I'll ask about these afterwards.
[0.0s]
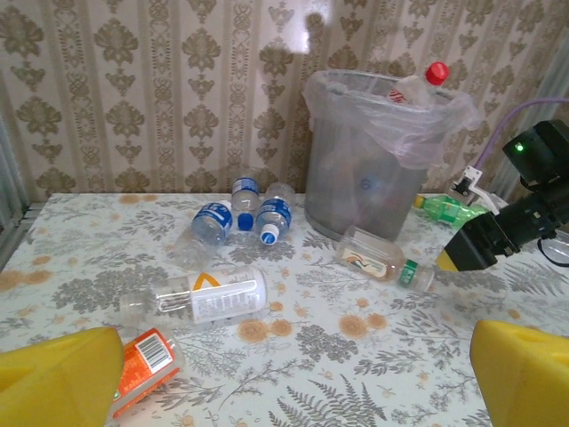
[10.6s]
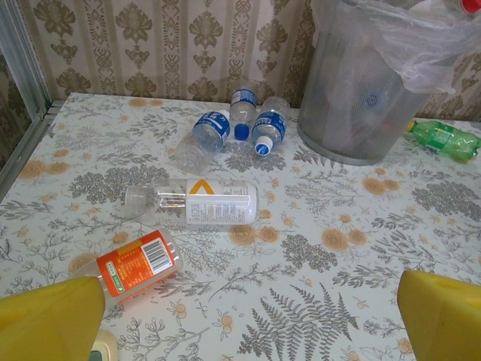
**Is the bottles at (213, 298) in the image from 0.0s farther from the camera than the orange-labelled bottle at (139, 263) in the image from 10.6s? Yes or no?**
yes

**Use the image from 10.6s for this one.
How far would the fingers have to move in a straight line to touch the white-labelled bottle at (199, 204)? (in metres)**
0.315

